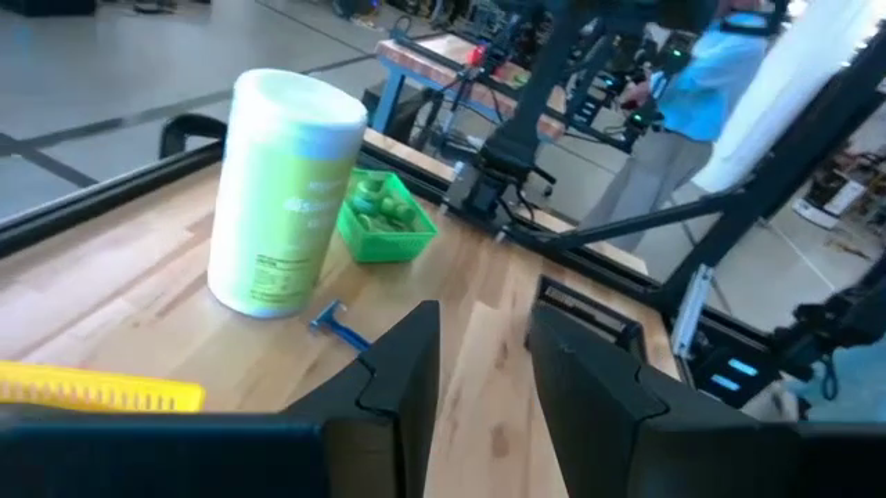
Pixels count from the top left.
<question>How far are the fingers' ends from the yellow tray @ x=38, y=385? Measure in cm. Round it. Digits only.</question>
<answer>32</answer>
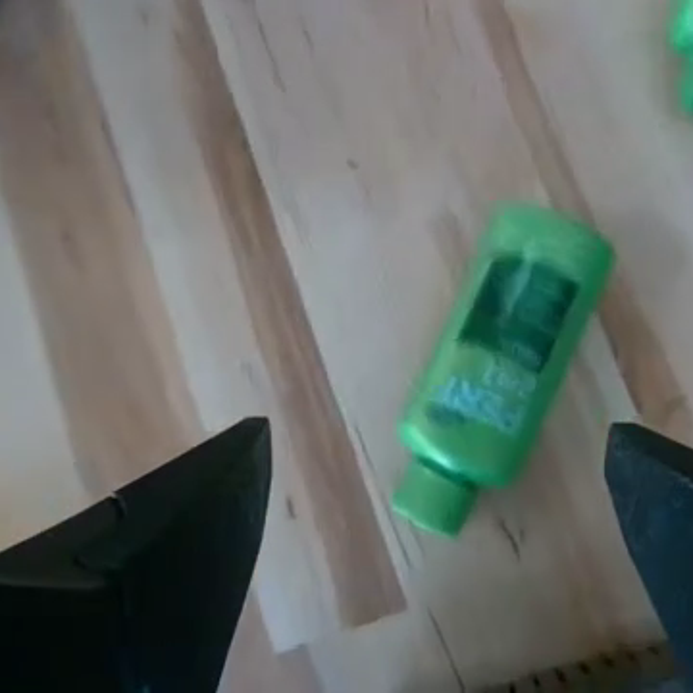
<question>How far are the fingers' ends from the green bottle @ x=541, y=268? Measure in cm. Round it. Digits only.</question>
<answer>9</answer>
